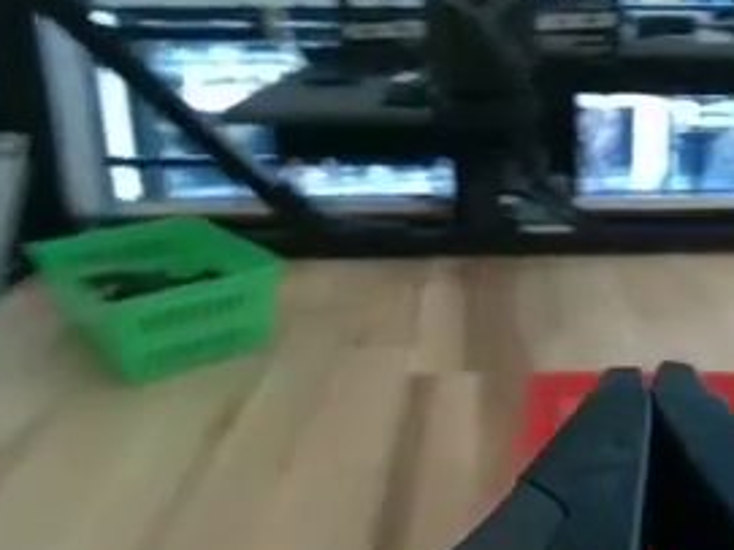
[request] camera to the point at x=694, y=20 distance pls
[reply] The camera is 1.057 metres from the point at x=694, y=20.
[request] How far does the point at x=131, y=475 lie from the point of view of this shot?
[reply] It's about 0.473 metres away.
[request] For this image, determine the depth of the point at x=692, y=139.
[reply] It's 3.298 metres away.
[request] Please determine how far apart the point at x=331, y=334 and the point at x=182, y=413 are.
[reply] approx 0.126 metres
